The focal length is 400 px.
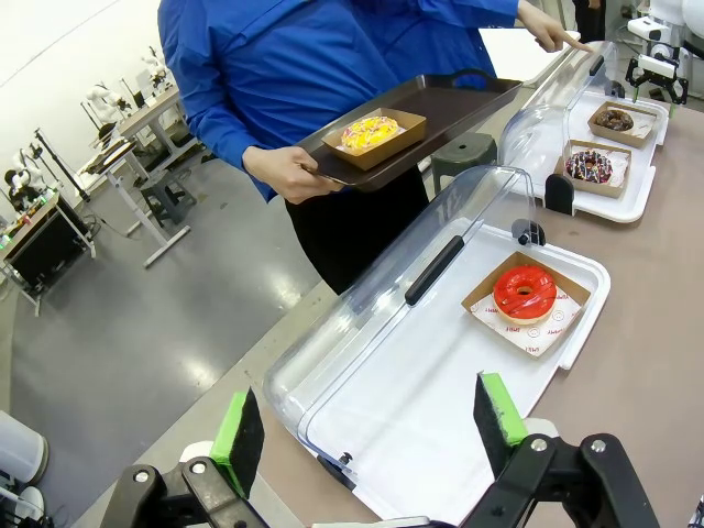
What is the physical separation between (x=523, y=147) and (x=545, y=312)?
315 millimetres

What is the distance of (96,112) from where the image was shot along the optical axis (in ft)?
12.890

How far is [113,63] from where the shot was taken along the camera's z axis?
4079mm

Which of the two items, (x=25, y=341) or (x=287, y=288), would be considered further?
(x=25, y=341)

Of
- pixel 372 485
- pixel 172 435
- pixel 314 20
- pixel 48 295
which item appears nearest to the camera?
pixel 372 485

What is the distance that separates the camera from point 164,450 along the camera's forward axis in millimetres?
1642

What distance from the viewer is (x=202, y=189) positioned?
139.67 inches

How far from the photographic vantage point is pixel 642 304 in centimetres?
46.4

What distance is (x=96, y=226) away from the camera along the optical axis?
4.095m

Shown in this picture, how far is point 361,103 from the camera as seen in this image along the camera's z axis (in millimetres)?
744

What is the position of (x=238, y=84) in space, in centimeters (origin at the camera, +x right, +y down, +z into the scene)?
(-21.6, -35.3, 68.6)

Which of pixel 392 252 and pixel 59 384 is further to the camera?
pixel 59 384

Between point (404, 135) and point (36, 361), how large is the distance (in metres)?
3.691

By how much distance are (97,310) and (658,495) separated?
348.2cm

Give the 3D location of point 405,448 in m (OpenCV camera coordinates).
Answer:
(0.069, 0.228, 0.467)

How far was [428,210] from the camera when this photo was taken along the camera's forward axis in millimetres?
506

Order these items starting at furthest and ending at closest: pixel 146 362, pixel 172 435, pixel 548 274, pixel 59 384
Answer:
pixel 59 384, pixel 146 362, pixel 172 435, pixel 548 274

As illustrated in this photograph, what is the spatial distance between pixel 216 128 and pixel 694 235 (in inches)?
34.50

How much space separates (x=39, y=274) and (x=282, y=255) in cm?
333.7

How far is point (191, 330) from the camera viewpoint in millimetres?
2203

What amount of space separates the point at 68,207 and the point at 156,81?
182.7 cm

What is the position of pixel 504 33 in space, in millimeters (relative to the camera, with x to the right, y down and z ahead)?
(641, -980, 1373)

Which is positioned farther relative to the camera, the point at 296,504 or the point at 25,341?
the point at 25,341
